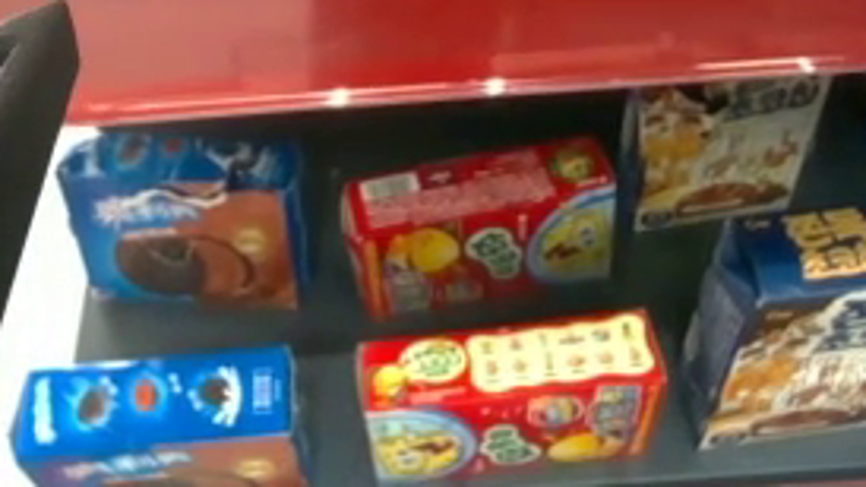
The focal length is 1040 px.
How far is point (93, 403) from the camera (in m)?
0.493
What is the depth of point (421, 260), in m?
0.578
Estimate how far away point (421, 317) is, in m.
0.609
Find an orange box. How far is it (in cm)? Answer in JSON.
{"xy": [516, 396], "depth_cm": 49.8}
